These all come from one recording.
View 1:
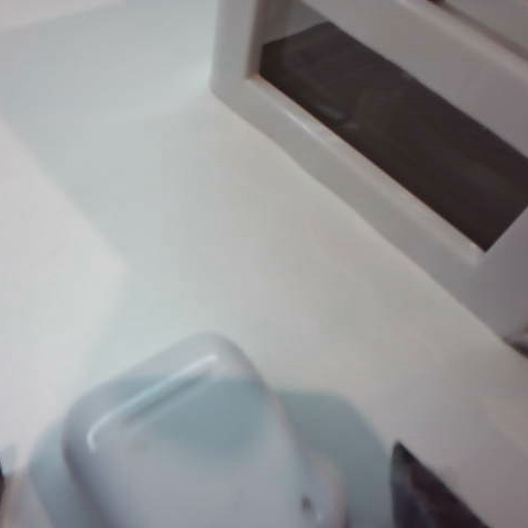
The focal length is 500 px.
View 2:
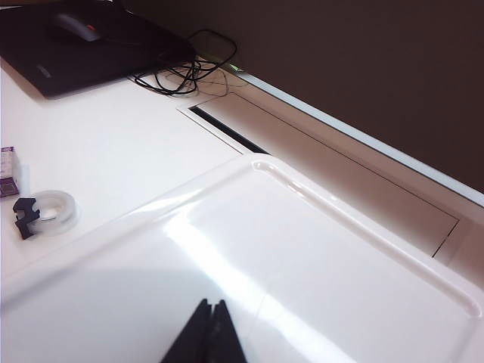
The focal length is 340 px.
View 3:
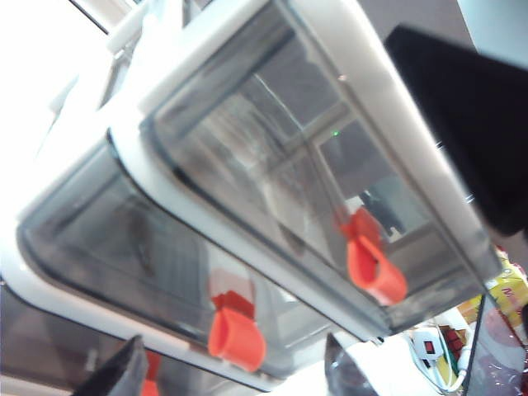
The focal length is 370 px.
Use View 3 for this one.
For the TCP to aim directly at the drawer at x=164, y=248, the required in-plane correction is 2.0 centimeters left and 1.7 centimeters up.
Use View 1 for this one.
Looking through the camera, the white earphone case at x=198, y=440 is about 9.3 centimeters away.
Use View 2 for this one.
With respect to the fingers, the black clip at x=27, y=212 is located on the left.
